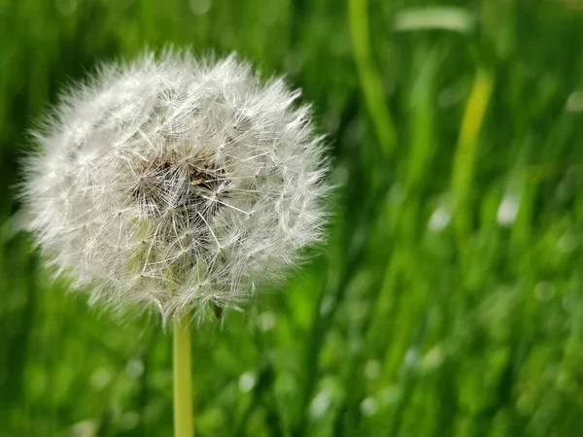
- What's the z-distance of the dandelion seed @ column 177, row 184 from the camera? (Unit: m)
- 0.160 metres from the camera.
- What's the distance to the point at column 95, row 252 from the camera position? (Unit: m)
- Maybe 0.165 metres.
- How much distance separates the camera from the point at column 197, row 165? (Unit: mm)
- Roughly 163 millimetres from the viewpoint.
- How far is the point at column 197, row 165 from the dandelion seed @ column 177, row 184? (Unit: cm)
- Best guess: 0.5 centimetres.
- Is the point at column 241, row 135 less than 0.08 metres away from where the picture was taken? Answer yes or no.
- No.
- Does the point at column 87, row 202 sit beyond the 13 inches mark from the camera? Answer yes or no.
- No.
